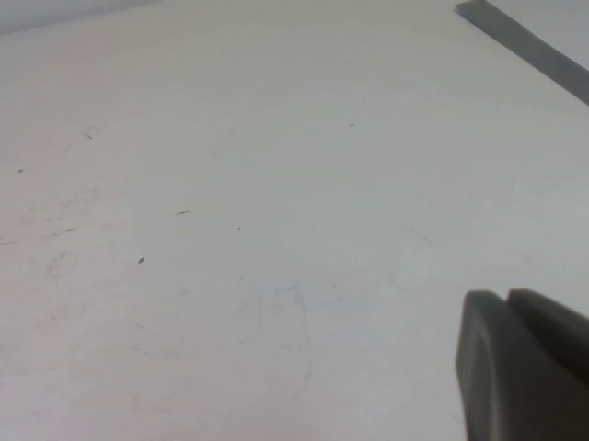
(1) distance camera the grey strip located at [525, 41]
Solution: About 20.6 inches.
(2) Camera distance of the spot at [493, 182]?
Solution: About 14.9 inches.
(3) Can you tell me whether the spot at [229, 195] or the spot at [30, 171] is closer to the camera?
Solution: The spot at [229, 195].
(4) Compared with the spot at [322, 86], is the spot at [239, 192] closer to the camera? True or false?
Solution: True.
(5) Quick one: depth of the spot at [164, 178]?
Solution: About 17.5 inches.
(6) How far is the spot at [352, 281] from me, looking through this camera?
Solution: About 13.1 inches.
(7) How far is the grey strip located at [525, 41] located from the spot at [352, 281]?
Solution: About 13.1 inches.
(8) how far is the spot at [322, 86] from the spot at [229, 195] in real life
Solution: About 6.5 inches.
